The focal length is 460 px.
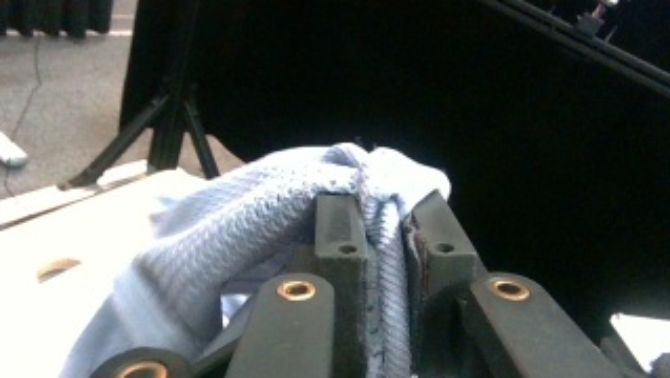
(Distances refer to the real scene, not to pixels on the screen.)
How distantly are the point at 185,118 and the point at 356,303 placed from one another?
5.130 ft

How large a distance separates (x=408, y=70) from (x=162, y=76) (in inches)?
31.47

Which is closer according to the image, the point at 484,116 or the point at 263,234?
the point at 263,234

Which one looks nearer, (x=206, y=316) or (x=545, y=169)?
(x=206, y=316)

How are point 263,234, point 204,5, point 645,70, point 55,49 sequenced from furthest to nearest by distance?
point 55,49 > point 204,5 > point 645,70 > point 263,234

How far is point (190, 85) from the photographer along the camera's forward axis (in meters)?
1.50

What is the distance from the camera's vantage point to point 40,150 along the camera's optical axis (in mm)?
1510

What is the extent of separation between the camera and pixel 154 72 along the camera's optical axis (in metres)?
1.46

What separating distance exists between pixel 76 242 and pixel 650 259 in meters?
1.17

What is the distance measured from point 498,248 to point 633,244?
0.30 m

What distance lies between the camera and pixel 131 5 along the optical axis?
2.51 metres

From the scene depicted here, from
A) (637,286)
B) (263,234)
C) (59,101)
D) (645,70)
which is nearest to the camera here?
(263,234)

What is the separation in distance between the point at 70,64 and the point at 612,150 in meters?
2.14

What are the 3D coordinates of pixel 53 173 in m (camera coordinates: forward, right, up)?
(1.441, -0.897, 0.050)

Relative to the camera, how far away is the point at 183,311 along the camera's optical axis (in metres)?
0.10

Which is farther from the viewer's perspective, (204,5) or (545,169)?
(204,5)

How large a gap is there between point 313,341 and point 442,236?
36 millimetres

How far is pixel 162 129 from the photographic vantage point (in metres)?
1.56

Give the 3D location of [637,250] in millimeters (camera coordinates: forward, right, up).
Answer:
(1062, 708, -146)

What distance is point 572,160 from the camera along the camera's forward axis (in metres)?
1.07

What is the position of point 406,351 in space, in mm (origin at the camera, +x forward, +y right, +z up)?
(89, 14, -32)

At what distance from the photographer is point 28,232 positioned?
481mm

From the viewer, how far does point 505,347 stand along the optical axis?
0.202 feet
